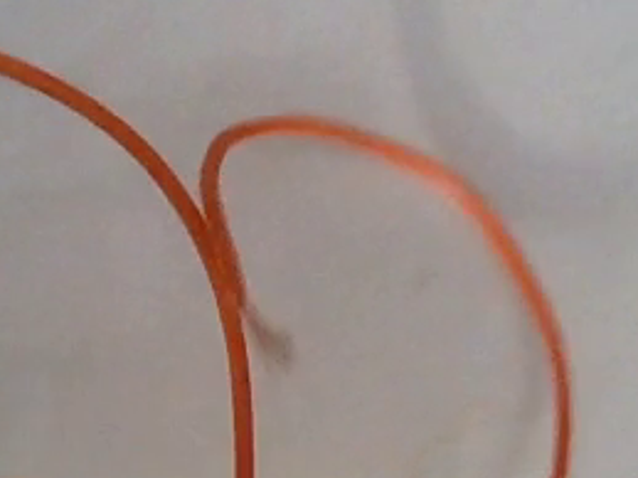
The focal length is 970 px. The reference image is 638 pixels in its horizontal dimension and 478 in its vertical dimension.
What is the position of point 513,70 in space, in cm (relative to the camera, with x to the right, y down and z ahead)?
(2.3, -1.9, 11.8)

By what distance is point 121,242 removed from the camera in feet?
0.381

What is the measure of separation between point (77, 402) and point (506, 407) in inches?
2.10

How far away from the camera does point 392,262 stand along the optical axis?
0.389ft

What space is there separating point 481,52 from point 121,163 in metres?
0.044

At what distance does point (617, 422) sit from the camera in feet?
0.401

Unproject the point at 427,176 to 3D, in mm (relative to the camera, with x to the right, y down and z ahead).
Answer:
(13, -7, 118)

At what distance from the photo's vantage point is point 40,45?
114mm

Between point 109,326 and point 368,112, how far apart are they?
0.040 m

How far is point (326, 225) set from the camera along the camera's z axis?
0.386 ft

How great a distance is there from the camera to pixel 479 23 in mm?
117

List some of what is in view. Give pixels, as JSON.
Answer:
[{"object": "orange wire", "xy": [227, 309]}]

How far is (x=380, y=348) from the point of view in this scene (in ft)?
0.392

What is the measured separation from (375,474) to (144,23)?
0.061m

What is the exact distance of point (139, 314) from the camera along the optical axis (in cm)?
11.7
